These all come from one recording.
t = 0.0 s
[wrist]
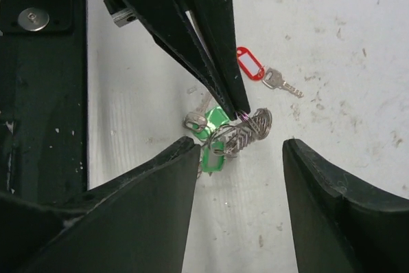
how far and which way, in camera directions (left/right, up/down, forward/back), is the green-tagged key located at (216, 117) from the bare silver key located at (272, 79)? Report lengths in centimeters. 6.5 to the left, 4.5 down, 3.1 back
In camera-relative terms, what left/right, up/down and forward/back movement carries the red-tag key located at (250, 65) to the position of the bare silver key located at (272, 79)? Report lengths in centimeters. 2.7 to the right, 1.7 down, 0.0 back
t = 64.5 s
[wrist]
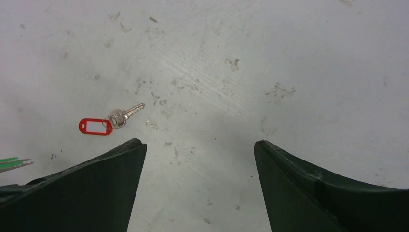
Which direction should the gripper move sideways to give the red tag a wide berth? right
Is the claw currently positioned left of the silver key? no
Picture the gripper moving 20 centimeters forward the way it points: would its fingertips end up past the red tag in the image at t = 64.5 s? yes
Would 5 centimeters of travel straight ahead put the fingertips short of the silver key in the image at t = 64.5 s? yes
